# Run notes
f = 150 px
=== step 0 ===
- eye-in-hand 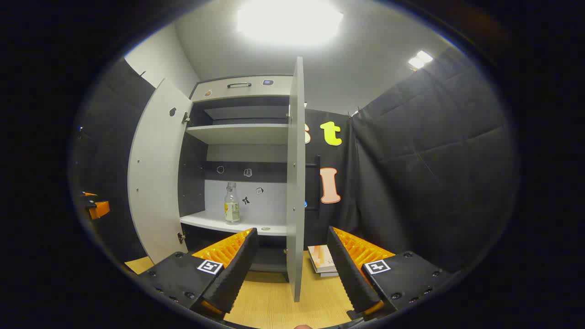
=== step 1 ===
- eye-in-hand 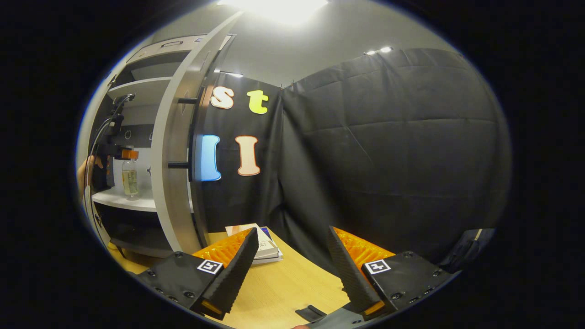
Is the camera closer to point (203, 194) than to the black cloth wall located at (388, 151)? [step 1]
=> Nope.
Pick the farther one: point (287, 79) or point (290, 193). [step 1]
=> point (287, 79)
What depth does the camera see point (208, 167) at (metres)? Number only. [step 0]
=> 0.753
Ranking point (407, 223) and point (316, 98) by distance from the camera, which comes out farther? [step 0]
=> point (316, 98)
